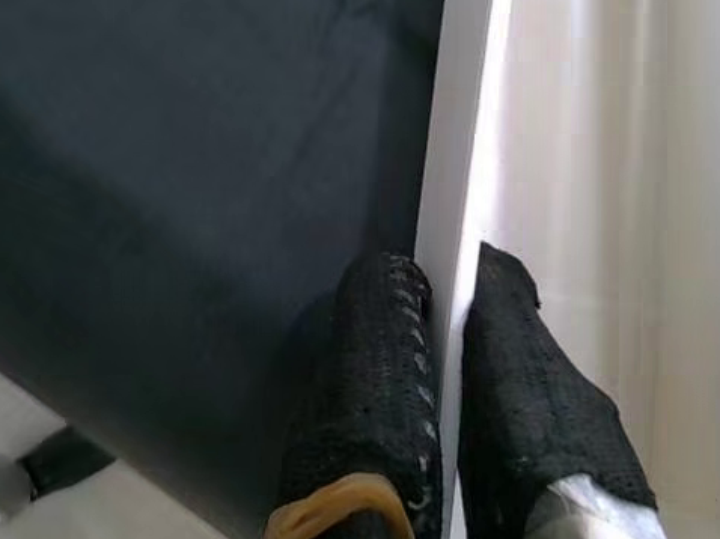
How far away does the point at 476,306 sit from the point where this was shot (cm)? 7.6cm.
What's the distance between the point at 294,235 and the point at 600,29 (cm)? 9.7cm.
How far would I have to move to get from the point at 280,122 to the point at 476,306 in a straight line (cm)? 7.2cm.
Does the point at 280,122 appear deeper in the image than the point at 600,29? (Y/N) N.
